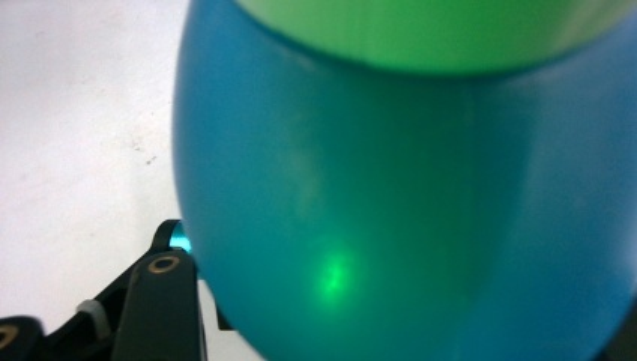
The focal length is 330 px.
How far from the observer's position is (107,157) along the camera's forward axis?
22.2 cm

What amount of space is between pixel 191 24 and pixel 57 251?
194 millimetres

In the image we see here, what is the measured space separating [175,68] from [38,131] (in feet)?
0.350

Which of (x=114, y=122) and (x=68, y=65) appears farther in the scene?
(x=68, y=65)

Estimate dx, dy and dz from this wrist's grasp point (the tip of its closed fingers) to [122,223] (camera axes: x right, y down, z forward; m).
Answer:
(-0.130, 0.018, 0.089)

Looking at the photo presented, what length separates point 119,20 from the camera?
281 mm

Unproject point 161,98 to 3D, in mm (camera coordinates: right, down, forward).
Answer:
(-116, -62, 242)

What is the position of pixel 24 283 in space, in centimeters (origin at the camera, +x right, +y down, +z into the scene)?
(-17.0, 5.9, 18.8)

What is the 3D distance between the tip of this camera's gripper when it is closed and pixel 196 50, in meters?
0.209

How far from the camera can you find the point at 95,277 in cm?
18.8

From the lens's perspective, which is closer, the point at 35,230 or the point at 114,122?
the point at 35,230

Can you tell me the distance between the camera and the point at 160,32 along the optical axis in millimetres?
271

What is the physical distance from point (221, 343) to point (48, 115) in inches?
8.40

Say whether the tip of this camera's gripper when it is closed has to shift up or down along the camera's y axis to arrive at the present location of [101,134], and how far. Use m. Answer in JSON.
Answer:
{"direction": "up", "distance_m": 0.042}

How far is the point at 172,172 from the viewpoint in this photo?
0.215m

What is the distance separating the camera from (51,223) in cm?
20.4

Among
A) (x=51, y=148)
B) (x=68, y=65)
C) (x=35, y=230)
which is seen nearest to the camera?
(x=35, y=230)

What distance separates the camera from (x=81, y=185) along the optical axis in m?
0.214

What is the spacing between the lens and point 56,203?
0.686 ft

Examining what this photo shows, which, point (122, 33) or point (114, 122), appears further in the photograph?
point (122, 33)

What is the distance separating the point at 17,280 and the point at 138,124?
0.118 meters

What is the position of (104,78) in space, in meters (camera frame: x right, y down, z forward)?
(-0.167, -0.080, 0.253)

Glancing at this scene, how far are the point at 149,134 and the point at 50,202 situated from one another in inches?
2.93

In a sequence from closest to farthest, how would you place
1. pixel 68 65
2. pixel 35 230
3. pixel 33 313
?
pixel 33 313 < pixel 35 230 < pixel 68 65

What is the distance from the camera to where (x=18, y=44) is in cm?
27.5

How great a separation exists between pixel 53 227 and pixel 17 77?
146 mm
